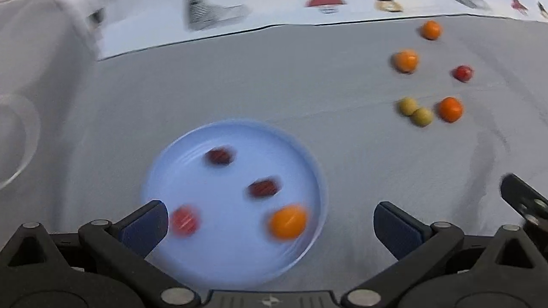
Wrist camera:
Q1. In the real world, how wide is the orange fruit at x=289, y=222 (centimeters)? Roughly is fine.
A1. 4 cm

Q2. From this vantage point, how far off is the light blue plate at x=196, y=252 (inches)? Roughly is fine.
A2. 12 in

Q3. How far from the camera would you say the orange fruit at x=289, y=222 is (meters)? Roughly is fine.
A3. 0.31 m

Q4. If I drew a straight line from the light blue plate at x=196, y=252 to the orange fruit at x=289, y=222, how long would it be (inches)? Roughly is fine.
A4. 4 in

